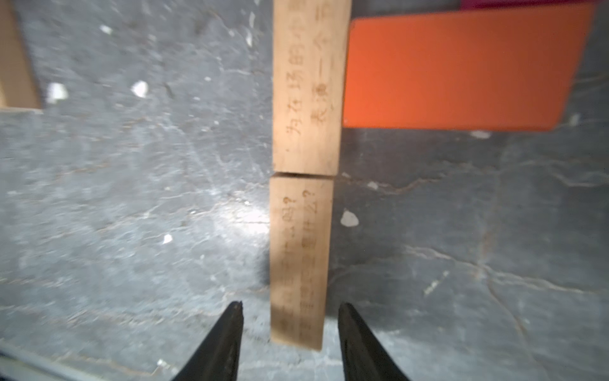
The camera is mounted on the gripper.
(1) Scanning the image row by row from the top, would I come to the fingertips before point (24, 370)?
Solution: Yes.
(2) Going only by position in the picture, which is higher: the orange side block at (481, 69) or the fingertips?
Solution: In the picture, the orange side block at (481, 69) appears higher than the fingertips.
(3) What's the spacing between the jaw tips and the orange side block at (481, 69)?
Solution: Around 0.104 metres to the orange side block at (481, 69).
